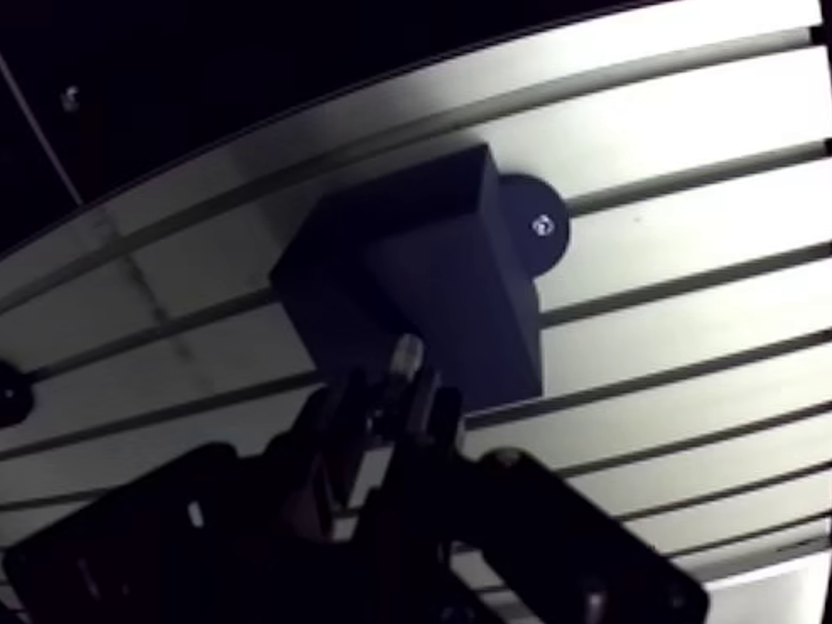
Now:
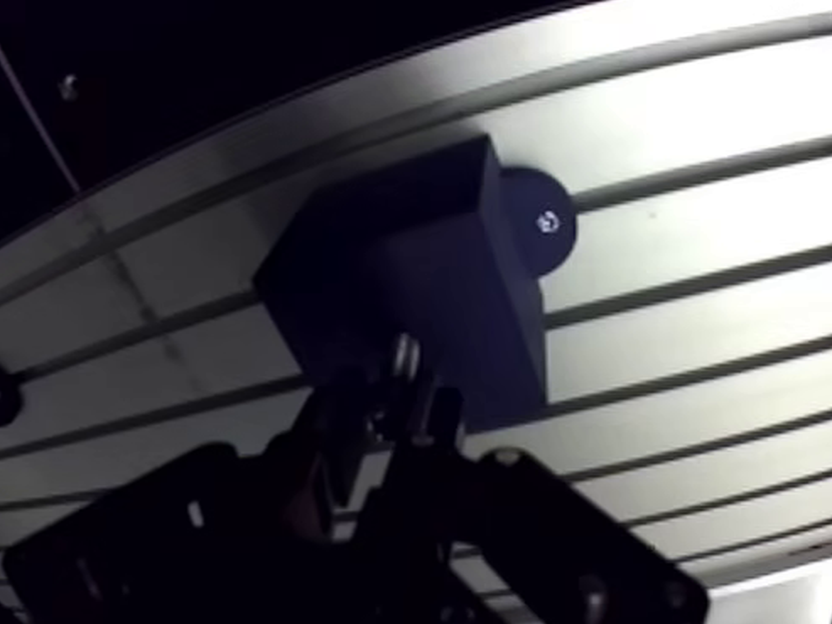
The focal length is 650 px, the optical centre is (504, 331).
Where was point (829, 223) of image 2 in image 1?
[806, 225]
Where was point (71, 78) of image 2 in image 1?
[73, 89]
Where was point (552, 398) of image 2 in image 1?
[547, 394]
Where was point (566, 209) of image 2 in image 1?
[559, 214]
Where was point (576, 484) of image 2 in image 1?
[569, 481]
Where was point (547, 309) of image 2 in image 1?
[543, 308]
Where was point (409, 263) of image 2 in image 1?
[413, 261]
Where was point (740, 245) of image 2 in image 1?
[722, 247]
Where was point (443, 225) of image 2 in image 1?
[445, 225]
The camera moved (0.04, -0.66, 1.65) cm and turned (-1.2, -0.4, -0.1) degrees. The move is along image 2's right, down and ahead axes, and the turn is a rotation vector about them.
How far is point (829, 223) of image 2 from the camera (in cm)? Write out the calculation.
Same point in image 1: (806, 225)
Lens distortion: too large to triangulate
Estimated depth ≈ 24.8 cm
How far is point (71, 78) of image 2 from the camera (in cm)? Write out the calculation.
Same point in image 1: (73, 89)
Lens distortion: too large to triangulate
Estimated depth ≈ 108.7 cm
